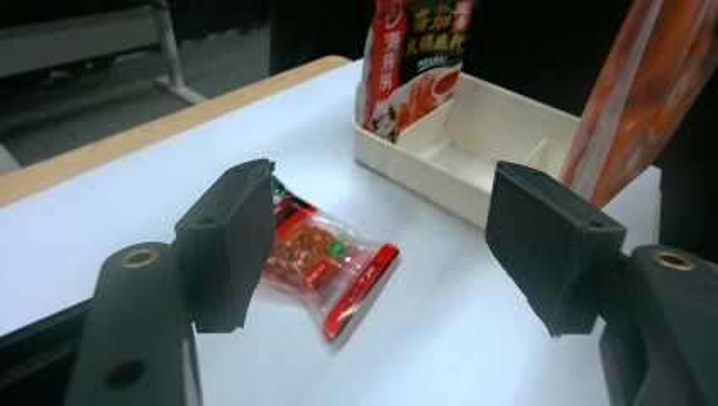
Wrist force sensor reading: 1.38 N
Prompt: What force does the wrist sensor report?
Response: 1.38 N

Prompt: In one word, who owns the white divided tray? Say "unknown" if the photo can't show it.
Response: Unknown

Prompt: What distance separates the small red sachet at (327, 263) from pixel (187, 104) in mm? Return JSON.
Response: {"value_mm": 1730}

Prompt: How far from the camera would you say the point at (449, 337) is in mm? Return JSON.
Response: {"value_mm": 282}

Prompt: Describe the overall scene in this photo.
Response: A gripper with two dark jaws is open above a white tabletop, with a shiny packet with red edges lying between the jaws. Behind it is a white divided tray with a colourful packet standing in it, and another reddish, shiny item is partly visible at the upper right.

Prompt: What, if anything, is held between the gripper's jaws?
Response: Nothing

